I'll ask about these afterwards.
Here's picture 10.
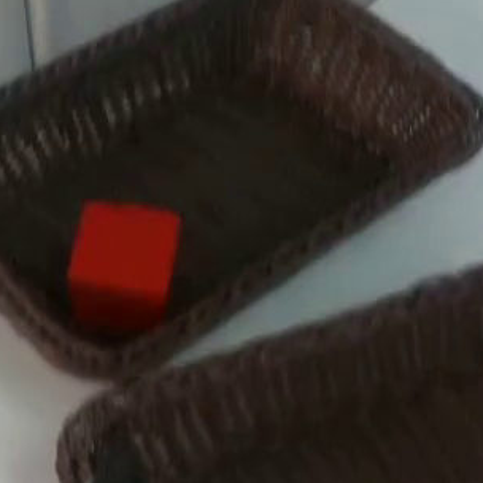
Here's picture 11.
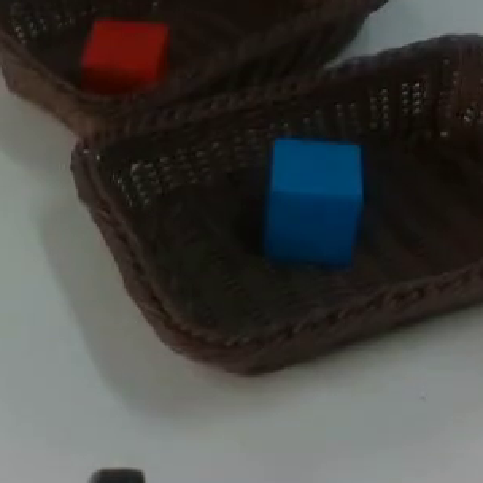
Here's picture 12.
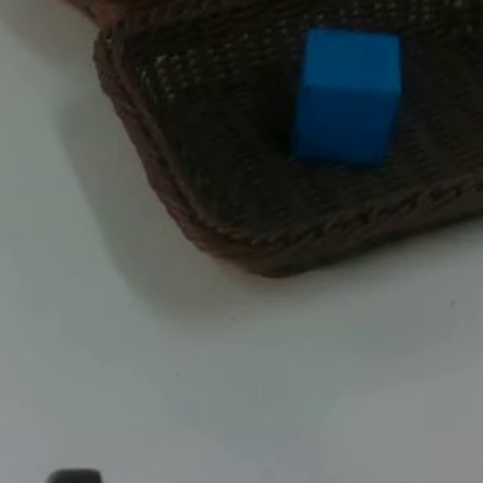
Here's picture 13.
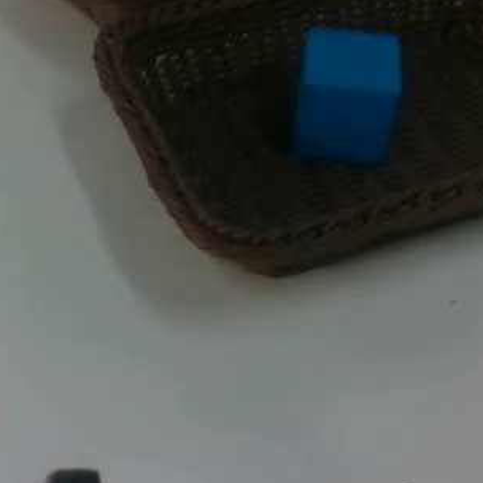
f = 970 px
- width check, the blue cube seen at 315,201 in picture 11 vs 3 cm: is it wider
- yep
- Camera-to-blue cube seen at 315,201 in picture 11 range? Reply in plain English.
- The distance from the camera to the blue cube seen at 315,201 in picture 11 is 52.7 cm.
